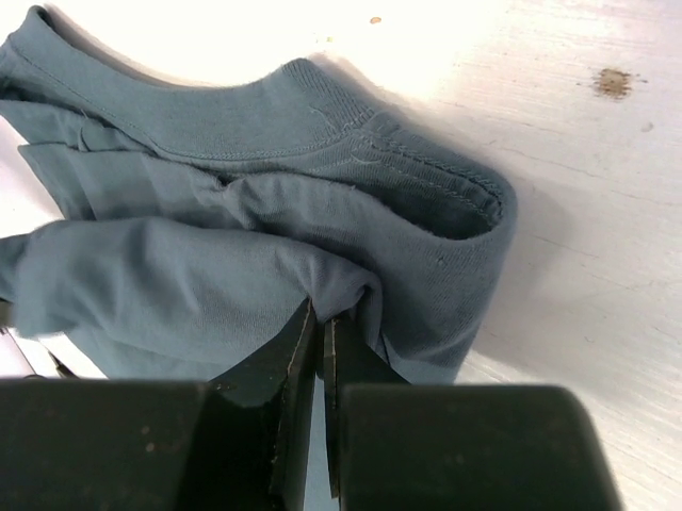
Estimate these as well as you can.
Please compare the point at <385, 231> and the point at <67, 18> and say which is nearer to the camera. -> the point at <385, 231>
Please compare the point at <329, 366> and the point at <130, 259> and say which is nearer to the camera. -> the point at <329, 366>
Please compare the point at <331, 114> and the point at <35, 80> and say which is nearer to the camera. -> the point at <331, 114>
